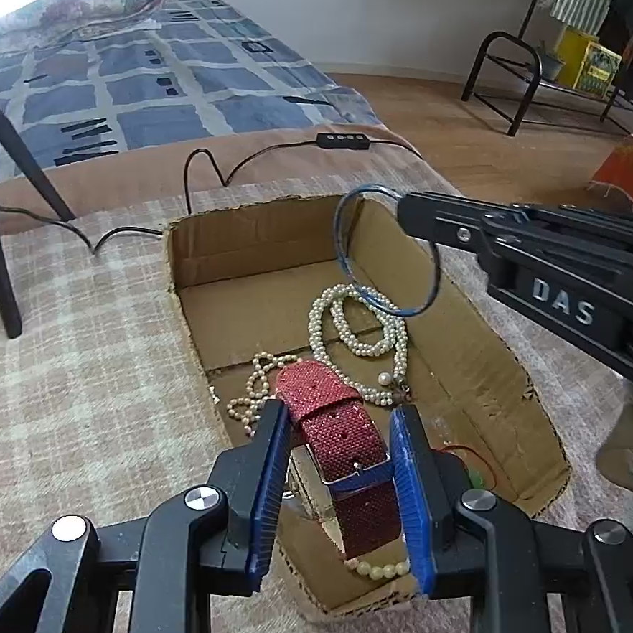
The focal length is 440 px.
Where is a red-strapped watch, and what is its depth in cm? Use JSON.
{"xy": [326, 408], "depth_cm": 11.8}
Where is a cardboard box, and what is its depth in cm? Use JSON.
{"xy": [250, 269], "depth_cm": 33.8}
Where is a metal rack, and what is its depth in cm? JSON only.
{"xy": [533, 81], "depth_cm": 145.6}
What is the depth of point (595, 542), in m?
0.06
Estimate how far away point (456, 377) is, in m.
0.30
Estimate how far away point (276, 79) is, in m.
0.70
